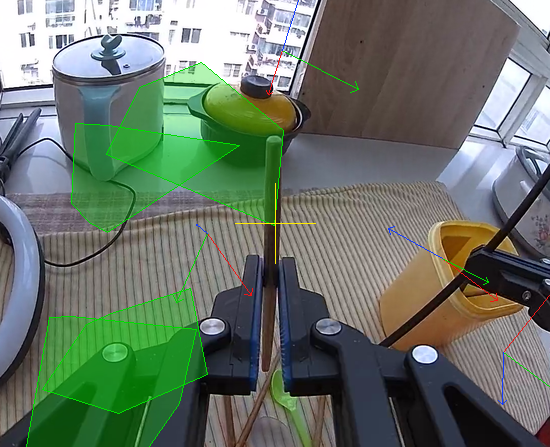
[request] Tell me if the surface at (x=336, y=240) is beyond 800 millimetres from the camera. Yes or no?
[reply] no
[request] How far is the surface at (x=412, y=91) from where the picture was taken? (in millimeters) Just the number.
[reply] 580
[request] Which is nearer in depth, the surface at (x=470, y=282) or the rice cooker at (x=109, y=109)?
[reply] surface at (x=470, y=282)
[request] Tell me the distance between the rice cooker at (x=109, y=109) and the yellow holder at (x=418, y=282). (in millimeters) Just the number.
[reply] 388
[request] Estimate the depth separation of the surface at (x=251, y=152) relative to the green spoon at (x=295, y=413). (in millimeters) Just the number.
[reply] 183
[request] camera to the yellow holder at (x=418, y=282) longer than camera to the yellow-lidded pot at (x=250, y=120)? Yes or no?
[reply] no
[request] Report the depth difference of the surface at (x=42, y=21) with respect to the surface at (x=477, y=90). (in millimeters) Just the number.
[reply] -271
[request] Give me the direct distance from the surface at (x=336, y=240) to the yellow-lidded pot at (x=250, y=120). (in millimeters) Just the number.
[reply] 209
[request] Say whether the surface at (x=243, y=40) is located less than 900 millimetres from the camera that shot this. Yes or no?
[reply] yes
